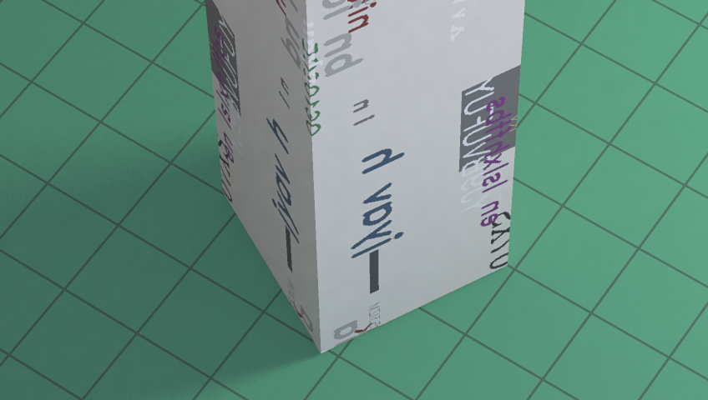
- Estimate the distance between the camera and the spot at pixel (432, 237).
a. 35.5 inches
b. 7.7 inches
c. 16.5 inches
d. 3.6 inches
- a
- Distance of the spot at pixel (170, 387) from the lens?
a. 10.7 inches
b. 19.7 inches
c. 36.3 inches
d. 5.8 inches
- c
- Is the spot at pixel (608, 132) less than 60 inches away from where the picture was taken?
a. No
b. Yes
- b
- Determine whether the spot at pixel (505, 57) is located at a distance greater than 46 inches from the camera.
a. No
b. Yes
- a
- How far is the spot at pixel (321, 267) from me, looking through this camera?
a. 16.9 inches
b. 34.7 inches
c. 71.3 inches
- b
- Compute the depth of the spot at pixel (463, 68) in camera coordinates.
a. 61.1 inches
b. 32.7 inches
- b
- Distance of the spot at pixel (608, 132) relative to the spot at pixel (463, 68)?
a. 5.8 inches
b. 3.9 inches
- a
- Measure how far the spot at pixel (321, 267) and the spot at pixel (505, 57) are from each other.
a. 7.2 inches
b. 3.6 inches
c. 1.8 inches
- b
